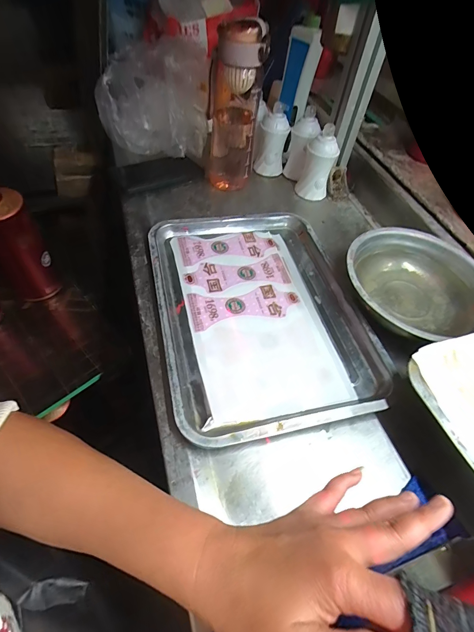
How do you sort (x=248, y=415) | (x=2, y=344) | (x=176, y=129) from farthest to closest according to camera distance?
(x=176, y=129) → (x=2, y=344) → (x=248, y=415)

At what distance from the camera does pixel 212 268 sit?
19.00 inches

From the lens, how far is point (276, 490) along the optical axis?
314 mm

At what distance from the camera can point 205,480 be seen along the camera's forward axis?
31.1 cm

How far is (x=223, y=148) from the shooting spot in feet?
1.885

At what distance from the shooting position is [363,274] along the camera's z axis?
0.495m

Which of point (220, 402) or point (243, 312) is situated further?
point (243, 312)

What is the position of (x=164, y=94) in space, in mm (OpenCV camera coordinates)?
(-132, -402, 607)

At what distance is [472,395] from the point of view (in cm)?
33.9

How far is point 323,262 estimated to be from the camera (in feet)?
1.644

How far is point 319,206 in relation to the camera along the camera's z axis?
0.626 m

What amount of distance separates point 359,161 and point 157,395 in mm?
619

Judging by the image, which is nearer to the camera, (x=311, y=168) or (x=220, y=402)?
(x=220, y=402)

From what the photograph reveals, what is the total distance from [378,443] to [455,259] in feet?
0.971

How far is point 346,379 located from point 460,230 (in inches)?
14.39

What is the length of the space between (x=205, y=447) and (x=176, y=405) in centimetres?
5.1

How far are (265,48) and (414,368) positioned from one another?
1.535ft

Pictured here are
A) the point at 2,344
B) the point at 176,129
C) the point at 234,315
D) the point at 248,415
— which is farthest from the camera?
the point at 176,129

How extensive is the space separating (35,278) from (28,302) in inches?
1.81

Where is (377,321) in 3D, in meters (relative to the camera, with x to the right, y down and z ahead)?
(0.179, 0.006, 0.425)

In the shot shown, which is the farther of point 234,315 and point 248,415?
point 234,315

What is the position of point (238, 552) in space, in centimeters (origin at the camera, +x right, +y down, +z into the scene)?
(0.1, 14.7, 20.8)

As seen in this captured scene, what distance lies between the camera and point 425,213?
0.568m
